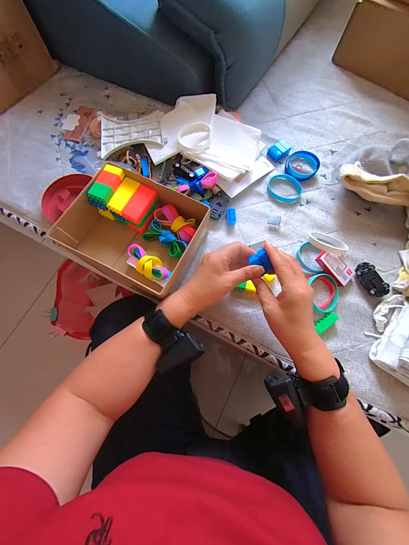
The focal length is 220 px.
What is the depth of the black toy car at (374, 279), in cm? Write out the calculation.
Opposite edges: (358, 264), (383, 296)
Real span ≈ 7.5 cm
Span in the image = √((383 - 358)² + (296 - 264)²) = 41 px
Distance = focal length · real span / span in the image = 220 · 7.5 / 41 = 40.2 cm
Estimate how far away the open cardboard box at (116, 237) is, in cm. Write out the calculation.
Opposite edges: (72, 203), (192, 259)
Real span ≈ 23.8 cm
Span in the image = √((192 - 72)² + (259 - 203)²) = 132 px
Distance = focal length · real span / span in the image = 220 · 23.8 / 132 = 39.7 cm
